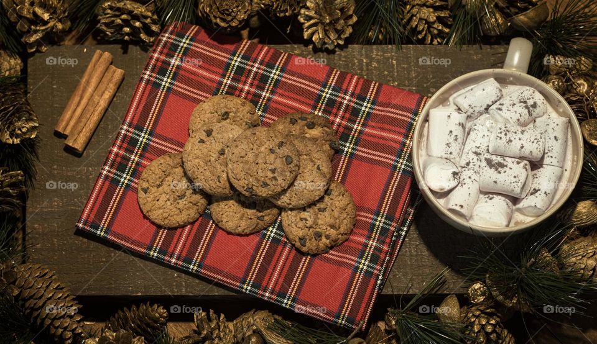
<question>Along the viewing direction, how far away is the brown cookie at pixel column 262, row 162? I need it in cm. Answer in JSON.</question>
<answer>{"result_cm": 61.4}</answer>
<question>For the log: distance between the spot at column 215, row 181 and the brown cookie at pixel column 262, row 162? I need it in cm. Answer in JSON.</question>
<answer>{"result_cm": 4.3}</answer>
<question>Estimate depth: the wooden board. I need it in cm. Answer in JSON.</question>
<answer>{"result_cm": 67.3}</answer>
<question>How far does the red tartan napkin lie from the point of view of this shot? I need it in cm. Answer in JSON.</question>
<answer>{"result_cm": 67.1}</answer>
